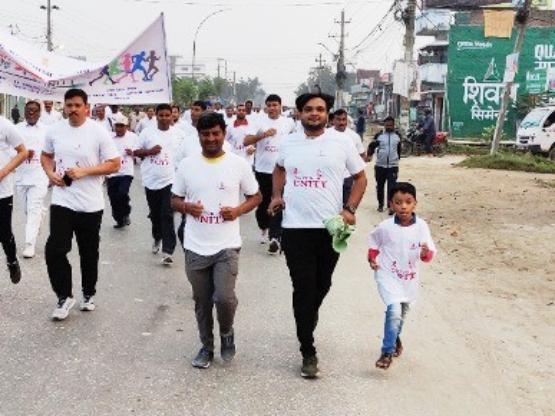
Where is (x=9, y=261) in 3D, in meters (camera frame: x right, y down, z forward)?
(-2.23, 0.45, 6.69)

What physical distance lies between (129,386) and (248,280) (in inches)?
131

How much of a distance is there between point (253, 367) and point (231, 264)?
728 millimetres

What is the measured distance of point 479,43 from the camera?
47174mm

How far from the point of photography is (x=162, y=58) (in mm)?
9049

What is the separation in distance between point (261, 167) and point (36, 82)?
11.6 feet

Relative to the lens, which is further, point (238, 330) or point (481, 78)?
point (481, 78)

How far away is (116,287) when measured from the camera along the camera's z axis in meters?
7.57

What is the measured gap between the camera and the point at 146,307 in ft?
22.6

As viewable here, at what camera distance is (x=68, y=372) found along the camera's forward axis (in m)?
5.08

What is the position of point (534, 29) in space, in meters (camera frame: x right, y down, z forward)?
(13.76, -9.69, 47.11)

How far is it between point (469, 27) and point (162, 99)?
41.3 meters

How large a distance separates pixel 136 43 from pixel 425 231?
4608 millimetres

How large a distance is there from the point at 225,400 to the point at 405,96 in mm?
35798

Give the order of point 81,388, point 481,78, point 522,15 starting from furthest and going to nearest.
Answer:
point 481,78
point 522,15
point 81,388

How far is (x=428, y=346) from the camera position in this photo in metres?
6.32

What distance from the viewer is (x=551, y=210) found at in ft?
50.5

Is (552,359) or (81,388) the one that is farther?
(552,359)

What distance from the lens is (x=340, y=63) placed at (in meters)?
54.4

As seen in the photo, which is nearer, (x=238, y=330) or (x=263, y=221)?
(x=238, y=330)

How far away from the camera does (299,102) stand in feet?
22.5

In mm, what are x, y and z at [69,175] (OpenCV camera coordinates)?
(-1499, -233, 5845)

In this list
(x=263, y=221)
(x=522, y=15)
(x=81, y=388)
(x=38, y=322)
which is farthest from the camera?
(x=522, y=15)
